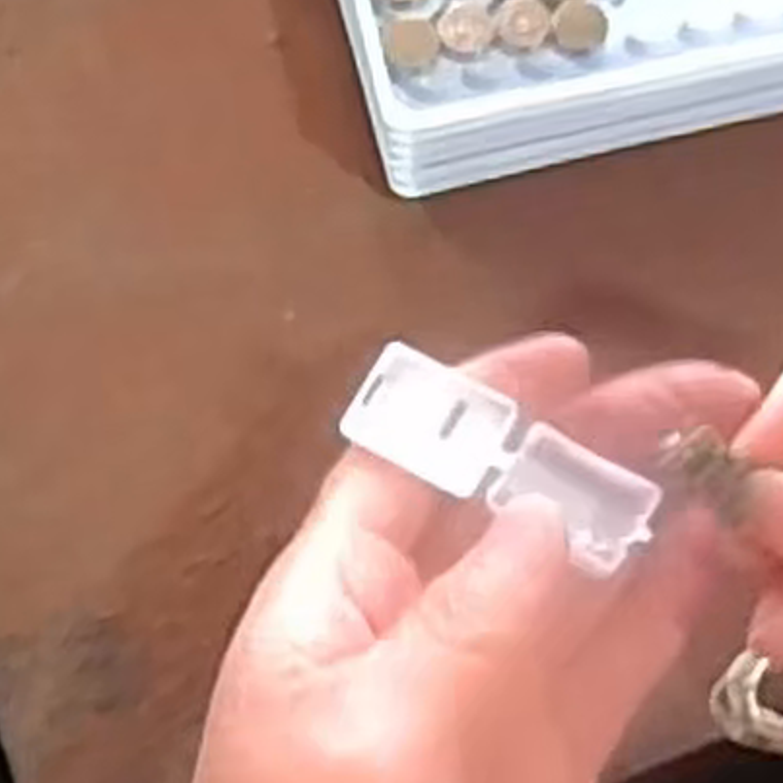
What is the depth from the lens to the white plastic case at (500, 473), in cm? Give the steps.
Edge pixels: (358, 385), (652, 535)
Actual size across the view: about 5.8 cm
Apparent size = sqrt((652 - 358)^2 + (535 - 385)^2) = 330 px
Focal length: about 1570 px
Depth = focal length * actual size / apparent size = 1570 * 5.8 / 330 = 27.6 cm
